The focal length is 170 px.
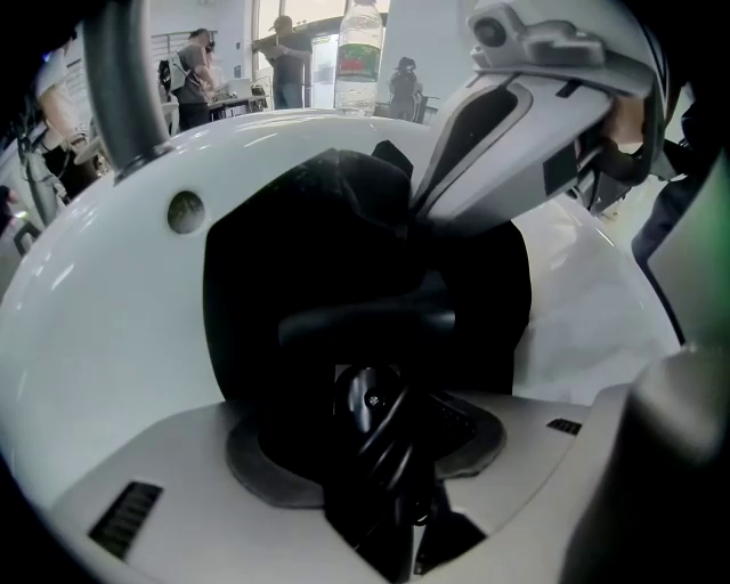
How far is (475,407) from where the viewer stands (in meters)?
0.05

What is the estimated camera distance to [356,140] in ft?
0.49

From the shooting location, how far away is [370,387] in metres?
0.08

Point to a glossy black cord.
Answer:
(371, 402)

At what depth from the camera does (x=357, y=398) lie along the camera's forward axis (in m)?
0.08
